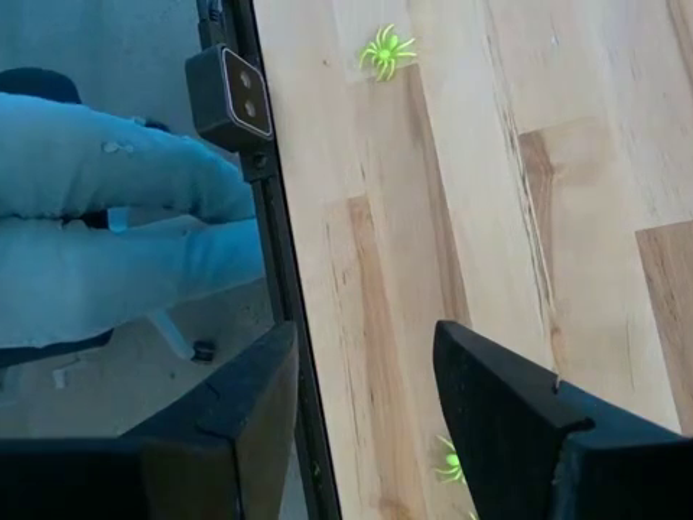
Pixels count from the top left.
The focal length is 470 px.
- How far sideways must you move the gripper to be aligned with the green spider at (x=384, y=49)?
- Right: 2.3 centimetres.
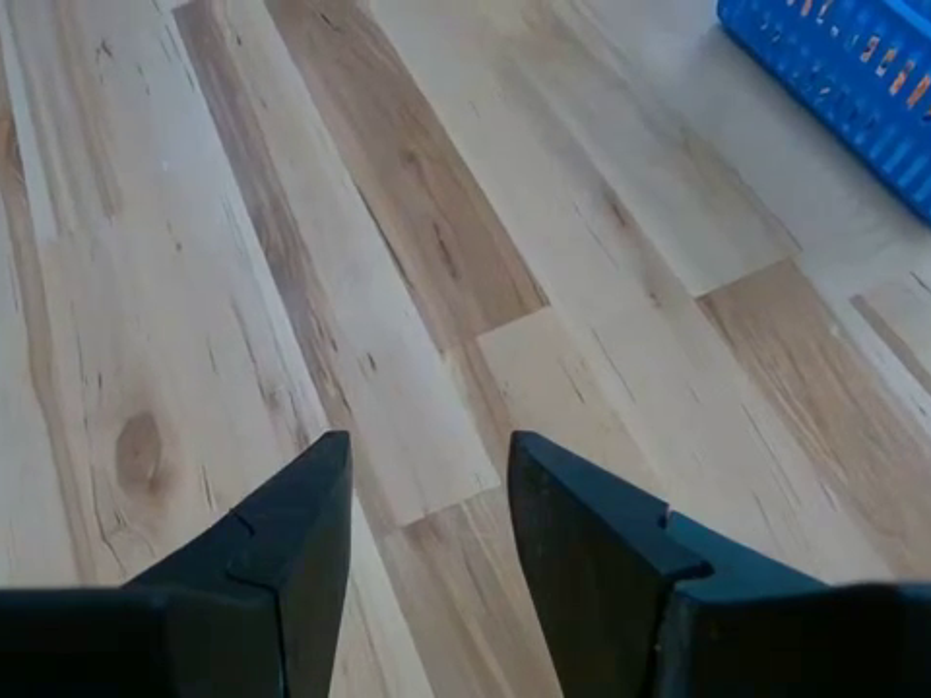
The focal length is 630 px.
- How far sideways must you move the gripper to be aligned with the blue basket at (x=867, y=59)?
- Right: 15.0 centimetres.
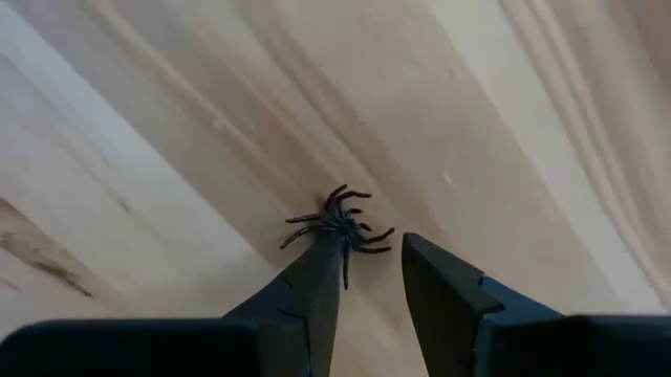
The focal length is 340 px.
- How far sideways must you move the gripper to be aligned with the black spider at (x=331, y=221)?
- Left: 1.4 centimetres.
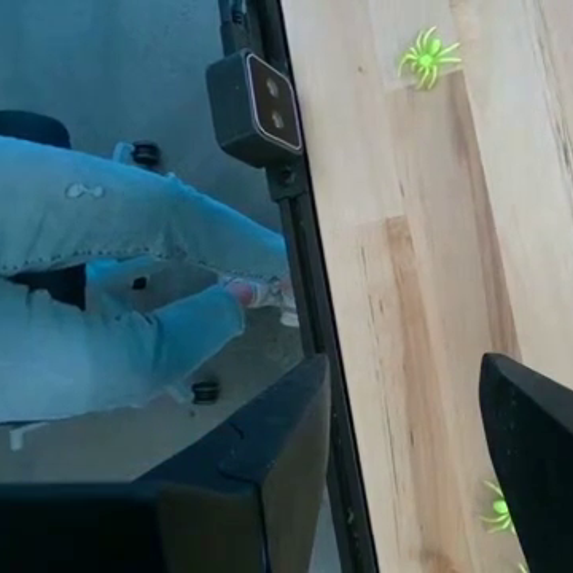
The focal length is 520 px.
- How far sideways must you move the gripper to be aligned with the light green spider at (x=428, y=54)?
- Right: 2.5 centimetres.
